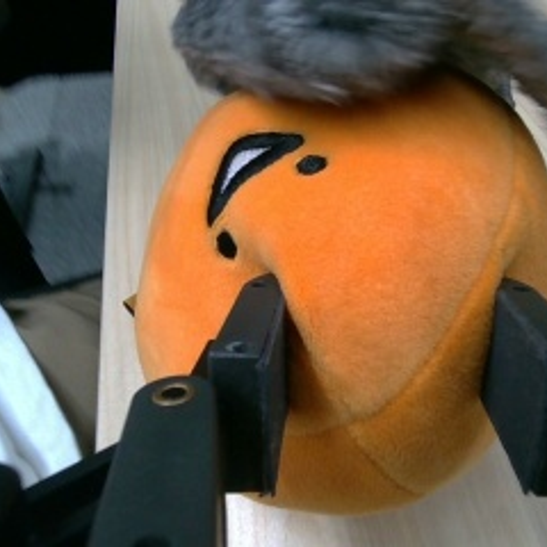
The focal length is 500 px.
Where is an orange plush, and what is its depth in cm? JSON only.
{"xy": [372, 199], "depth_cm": 9.2}
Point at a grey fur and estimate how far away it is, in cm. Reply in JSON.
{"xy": [313, 51], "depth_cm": 9.3}
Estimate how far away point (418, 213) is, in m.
0.090
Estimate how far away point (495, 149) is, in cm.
9.8
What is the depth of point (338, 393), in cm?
8.5
